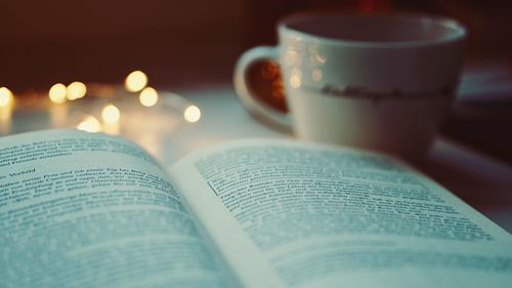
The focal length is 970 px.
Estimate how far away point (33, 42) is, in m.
0.70
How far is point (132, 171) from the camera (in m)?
0.44
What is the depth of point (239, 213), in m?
0.42
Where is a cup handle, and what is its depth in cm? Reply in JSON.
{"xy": [253, 96], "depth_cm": 55.6}
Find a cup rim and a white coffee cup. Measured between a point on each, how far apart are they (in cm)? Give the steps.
Cup rim: at (376, 44), depth ≈ 47.4 cm
White coffee cup: at (361, 79), depth ≈ 48.2 cm
Offset across the image ≈ 1.8 cm
Depth offset = 48.2 - 47.4 = 0.8 cm
Total distance = sqrt(offset across the image^2 + depth offset^2) = sqrt(1.8^2 + 0.8^2) = 2.0 cm
